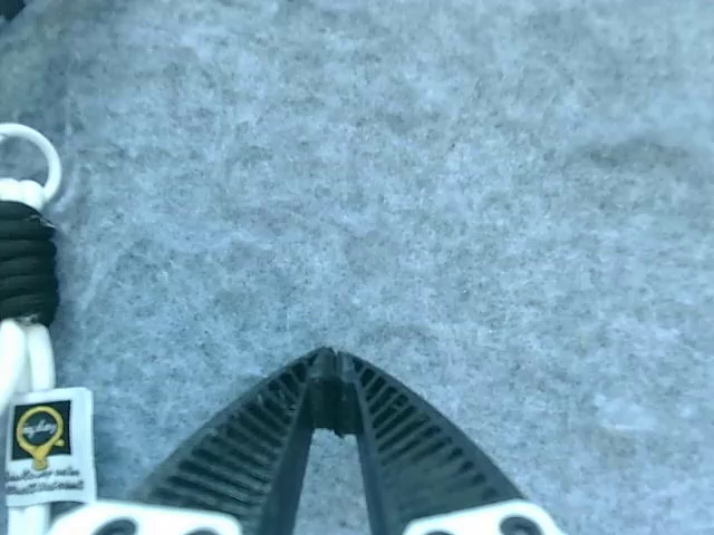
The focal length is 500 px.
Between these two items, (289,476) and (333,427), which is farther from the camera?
(333,427)

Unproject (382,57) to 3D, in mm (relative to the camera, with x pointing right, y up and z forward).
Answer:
(4, 65, 155)

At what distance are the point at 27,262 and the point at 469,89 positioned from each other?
131 millimetres

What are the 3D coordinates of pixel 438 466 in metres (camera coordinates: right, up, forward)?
(0.012, -0.035, 0.090)

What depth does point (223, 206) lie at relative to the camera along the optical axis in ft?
0.479

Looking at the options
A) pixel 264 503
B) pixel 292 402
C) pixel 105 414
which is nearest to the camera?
pixel 264 503

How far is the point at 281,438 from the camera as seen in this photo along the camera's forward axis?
0.098 meters

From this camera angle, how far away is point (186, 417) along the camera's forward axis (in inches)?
5.31

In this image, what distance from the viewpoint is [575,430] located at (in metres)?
0.132

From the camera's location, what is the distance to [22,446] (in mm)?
123

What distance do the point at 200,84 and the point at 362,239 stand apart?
0.228ft

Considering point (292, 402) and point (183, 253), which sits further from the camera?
point (183, 253)

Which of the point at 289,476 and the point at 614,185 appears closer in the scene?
the point at 289,476

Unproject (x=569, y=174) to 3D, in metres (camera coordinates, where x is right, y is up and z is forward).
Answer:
(0.058, 0.027, 0.146)

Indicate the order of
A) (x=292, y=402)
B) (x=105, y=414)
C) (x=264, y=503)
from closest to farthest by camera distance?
(x=264, y=503) < (x=292, y=402) < (x=105, y=414)

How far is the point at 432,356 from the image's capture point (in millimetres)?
137

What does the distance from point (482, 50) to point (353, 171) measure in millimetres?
55

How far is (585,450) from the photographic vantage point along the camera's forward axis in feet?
0.430

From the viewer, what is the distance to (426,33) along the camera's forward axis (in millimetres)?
156

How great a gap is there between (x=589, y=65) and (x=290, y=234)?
0.104m

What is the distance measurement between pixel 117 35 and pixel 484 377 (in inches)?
5.98

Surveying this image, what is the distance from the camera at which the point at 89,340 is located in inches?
5.48

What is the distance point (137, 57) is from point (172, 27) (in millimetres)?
14
